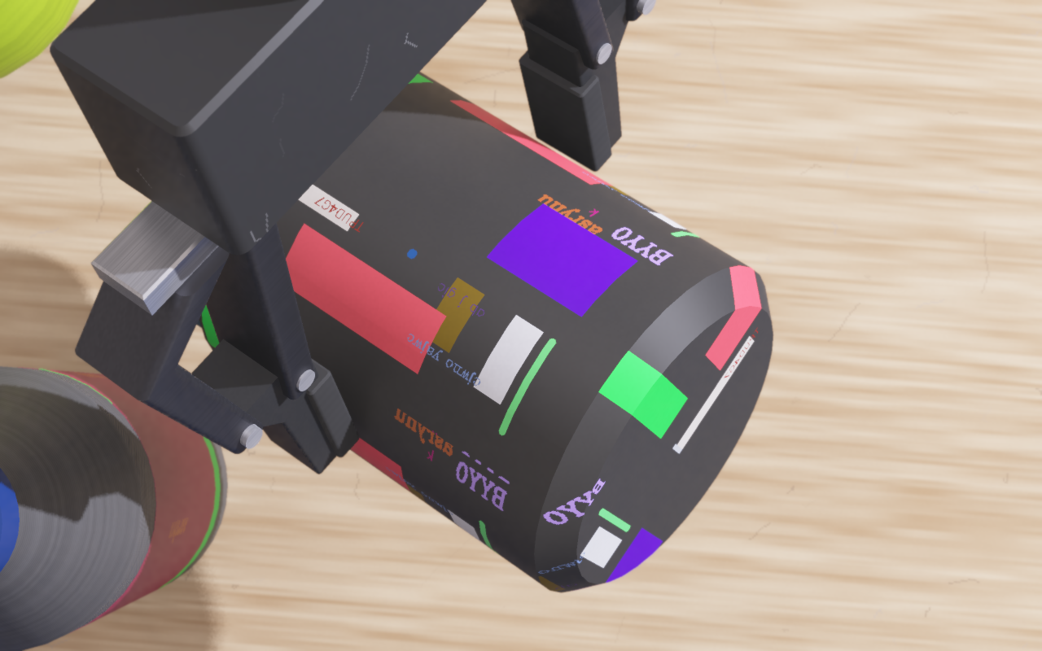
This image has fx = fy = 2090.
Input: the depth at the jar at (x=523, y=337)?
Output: about 40.6 cm
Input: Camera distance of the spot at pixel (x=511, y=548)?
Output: about 42.1 cm
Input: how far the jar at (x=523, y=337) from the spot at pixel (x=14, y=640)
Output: about 12.3 cm
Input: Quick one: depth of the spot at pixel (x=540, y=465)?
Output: about 40.3 cm
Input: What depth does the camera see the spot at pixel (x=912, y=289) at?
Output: about 56.6 cm
